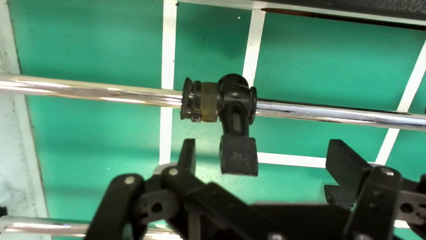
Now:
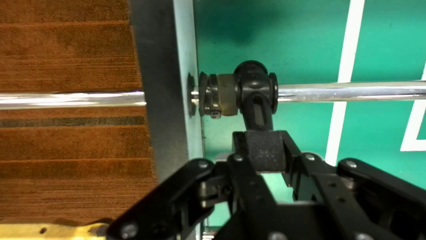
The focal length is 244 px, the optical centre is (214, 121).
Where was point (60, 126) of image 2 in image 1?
out of view
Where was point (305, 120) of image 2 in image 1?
[134, 120]
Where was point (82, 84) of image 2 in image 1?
hidden
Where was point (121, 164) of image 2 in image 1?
hidden
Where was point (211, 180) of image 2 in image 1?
on the gripper
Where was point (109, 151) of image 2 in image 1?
hidden
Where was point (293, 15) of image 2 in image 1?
[108, 14]
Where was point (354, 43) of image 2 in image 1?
[172, 51]
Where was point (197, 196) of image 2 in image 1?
on the gripper
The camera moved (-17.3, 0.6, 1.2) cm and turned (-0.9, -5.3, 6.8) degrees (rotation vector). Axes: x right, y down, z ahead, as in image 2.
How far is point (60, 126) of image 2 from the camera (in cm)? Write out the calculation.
Match in image 1: out of view, so can't triangulate
Estimated depth ≈ 111.7 cm
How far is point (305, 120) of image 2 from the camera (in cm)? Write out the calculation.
Match in image 1: (134, 120)
Lens distortion: small
With the camera's turn undone = (134, 120) rotated by (0.9, 5.3, -6.8) degrees = (158, 124)
Shift in x = 158 - 305 = -147 px
Pixels from centre = 158 - 214 = -56 px
Depth = (focal length · move right - pixels from centre · move ahead) / shift = (244 · (-17.3) - (-56) · 1.2) / (-147) = (-4221.2 - (-67.2)) / (-147) = -4154 / (-147) = 28.3 cm
